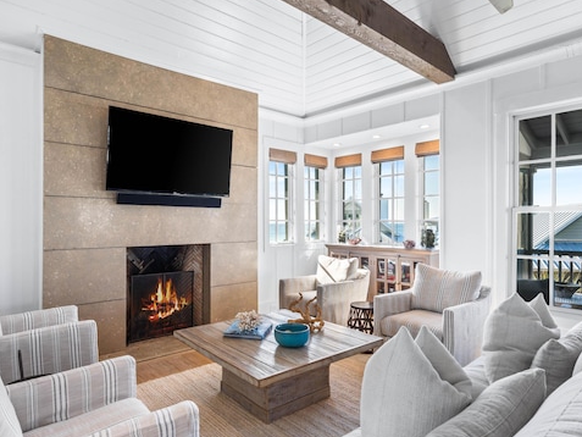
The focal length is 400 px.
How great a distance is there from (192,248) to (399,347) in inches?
134

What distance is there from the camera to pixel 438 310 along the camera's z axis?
3534 mm

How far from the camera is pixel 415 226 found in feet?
16.8

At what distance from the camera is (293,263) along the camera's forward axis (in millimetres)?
5618

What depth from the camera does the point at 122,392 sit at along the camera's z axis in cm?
189

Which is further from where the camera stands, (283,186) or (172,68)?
(283,186)

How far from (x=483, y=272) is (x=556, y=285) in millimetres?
587

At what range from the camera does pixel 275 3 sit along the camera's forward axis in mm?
3311

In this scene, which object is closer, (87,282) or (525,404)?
(525,404)

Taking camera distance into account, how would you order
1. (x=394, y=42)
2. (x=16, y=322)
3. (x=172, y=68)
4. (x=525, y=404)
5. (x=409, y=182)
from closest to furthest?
(x=525, y=404) < (x=16, y=322) < (x=394, y=42) < (x=172, y=68) < (x=409, y=182)

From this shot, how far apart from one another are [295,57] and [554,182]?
271 centimetres

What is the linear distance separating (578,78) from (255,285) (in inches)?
142

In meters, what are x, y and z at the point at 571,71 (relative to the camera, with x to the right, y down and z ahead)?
(2.32, -1.21, 3.33)

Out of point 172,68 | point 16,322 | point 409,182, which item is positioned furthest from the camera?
point 409,182

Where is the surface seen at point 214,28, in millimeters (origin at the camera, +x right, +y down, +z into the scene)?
(-672, -1650, 3469)

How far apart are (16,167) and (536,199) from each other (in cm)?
452

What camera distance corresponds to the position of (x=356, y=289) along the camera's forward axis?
4.27 metres

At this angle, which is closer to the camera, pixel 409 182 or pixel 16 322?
pixel 16 322

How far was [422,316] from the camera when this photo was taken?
3.39m

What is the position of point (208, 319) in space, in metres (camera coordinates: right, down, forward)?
(-0.89, 1.08, 4.19)

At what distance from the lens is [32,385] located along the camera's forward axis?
5.53 feet

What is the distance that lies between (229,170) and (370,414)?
11.2 ft

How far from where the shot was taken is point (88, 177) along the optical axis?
11.1 feet
